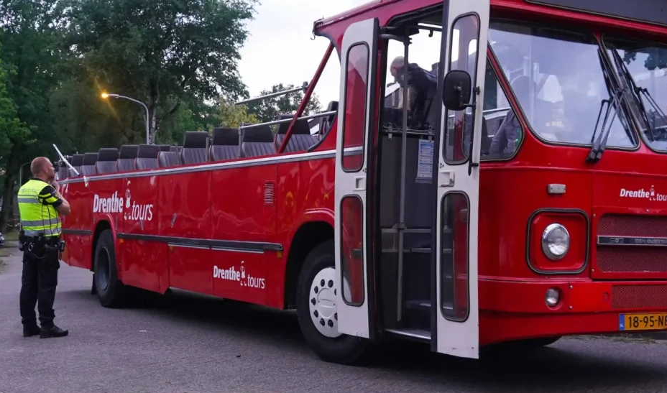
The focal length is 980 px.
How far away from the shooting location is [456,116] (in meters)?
7.01

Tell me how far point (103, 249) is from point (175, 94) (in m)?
28.4

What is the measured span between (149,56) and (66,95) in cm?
588

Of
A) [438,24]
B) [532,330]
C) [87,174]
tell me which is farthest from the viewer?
[87,174]

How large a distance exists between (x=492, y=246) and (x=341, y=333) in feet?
6.27

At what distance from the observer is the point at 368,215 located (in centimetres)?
766

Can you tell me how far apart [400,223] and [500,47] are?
5.38 feet

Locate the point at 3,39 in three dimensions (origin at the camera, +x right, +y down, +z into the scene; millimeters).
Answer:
(-20554, -9802, 61049)

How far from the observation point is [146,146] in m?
12.9

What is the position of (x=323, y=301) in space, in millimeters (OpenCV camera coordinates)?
(-84, 909, 8416)

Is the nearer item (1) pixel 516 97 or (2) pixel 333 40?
(1) pixel 516 97

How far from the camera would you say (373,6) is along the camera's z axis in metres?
8.17

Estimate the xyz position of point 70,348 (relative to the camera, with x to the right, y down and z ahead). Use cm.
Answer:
(-263, 151, 965)

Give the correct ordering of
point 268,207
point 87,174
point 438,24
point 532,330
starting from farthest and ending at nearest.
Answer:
point 87,174 > point 268,207 > point 438,24 > point 532,330

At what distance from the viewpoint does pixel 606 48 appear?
737 cm

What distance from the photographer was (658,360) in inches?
352

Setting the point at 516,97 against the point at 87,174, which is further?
the point at 87,174

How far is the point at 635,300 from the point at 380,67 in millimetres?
2701

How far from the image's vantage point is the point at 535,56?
7.06m

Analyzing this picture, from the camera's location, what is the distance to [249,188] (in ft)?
32.0

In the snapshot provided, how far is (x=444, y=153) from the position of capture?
22.9 ft

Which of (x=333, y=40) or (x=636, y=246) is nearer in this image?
(x=636, y=246)

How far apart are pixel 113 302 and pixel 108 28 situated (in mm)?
29563
